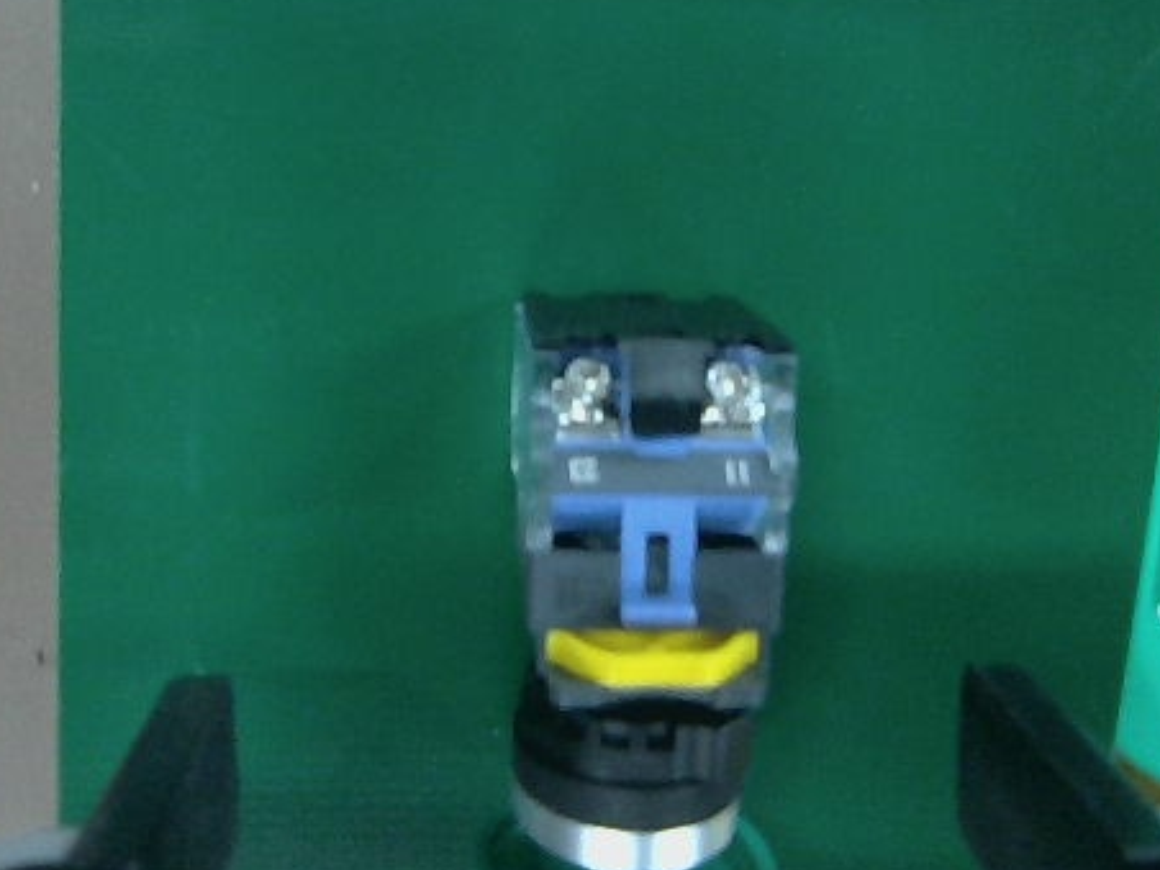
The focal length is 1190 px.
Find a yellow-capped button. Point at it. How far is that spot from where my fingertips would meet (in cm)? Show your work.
Where the fingertips would meet: at (590, 699), depth ≈ 16.0 cm
Yellow-capped button: at (604, 655), depth ≈ 14.5 cm
Ahead = object depth - fingertip depth = 14.5 - 16.0 = -1.5 cm
Right of the fingertips ≈ 0.0 cm
Down from the fingertips ≈ -1.1 cm
Straight-line distance = √(ahead² + right² + down²) = √((-1.5)² + 0.0² + (-1.1)²) = 1.9 cm
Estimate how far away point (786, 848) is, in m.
0.17
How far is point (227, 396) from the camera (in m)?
0.16
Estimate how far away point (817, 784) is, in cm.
16.7
